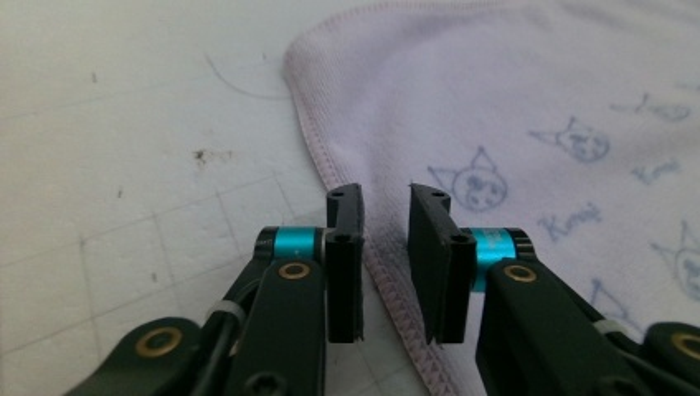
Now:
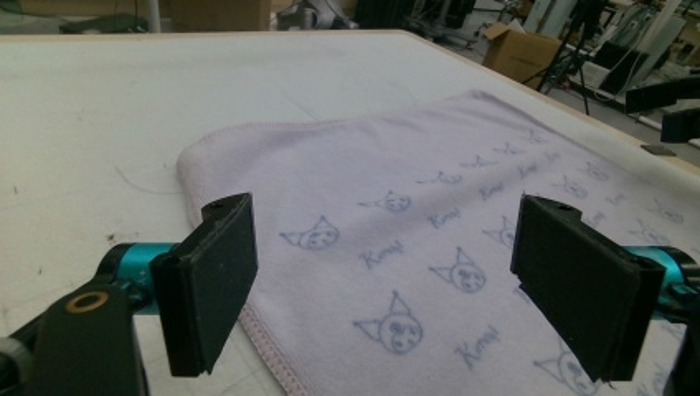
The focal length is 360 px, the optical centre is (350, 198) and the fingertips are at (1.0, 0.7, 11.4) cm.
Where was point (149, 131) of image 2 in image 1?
[250, 8]
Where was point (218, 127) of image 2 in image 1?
[344, 7]
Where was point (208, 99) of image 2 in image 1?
out of view
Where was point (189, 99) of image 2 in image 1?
out of view
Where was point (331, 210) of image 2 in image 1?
[491, 138]
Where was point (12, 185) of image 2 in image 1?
[90, 71]
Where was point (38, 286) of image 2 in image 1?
[118, 213]
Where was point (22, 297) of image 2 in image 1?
[100, 227]
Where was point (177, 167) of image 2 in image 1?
[285, 61]
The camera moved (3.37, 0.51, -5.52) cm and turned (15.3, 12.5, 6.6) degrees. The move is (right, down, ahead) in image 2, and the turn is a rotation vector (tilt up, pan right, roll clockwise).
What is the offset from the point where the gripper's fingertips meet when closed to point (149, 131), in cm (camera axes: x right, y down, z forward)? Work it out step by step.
Match in image 1: (250, 8)
Lens distortion: small
Without the rotation = (250, 8) rotated by (-15.3, -12.5, -6.6) degrees = (157, 124)
Shift in x = 157 - 149 = 8 px, too small to triangulate
Estimated depth: about 22.9 cm
Right of the camera = (x - centre x) * depth / focal length = (149 - 350) * 22.9 / 360 = -12.8 cm
Down from the camera = (y - centre y) * depth / focal length = (131 - 198) * 22.9 / 360 = -4.3 cm
Offset = (right, down, depth) - fingertips = (-12.8, -4.3, 22.9) - (1.0, 0.7, 11.4) = (-13.8, -5.0, 11.5) cm
Would closing now pinch that exact spot? no
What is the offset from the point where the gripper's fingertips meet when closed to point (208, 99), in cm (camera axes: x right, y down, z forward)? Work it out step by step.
Match in image 1: out of view, so can't triangulate
Estimated depth: about 27.7 cm
Right of the camera = (x - centre x) * depth / focal length = (208 - 350) * 27.7 / 360 = -10.9 cm
Down from the camera = (y - centre y) * depth / focal length = (99 - 198) * 27.7 / 360 = -7.6 cm
Offset = (right, down, depth) - fingertips = (-10.9, -7.6, 27.7) - (1.0, 0.7, 11.4) = (-11.9, -8.3, 16.3) cm
Would closing now pinch that exact spot? no
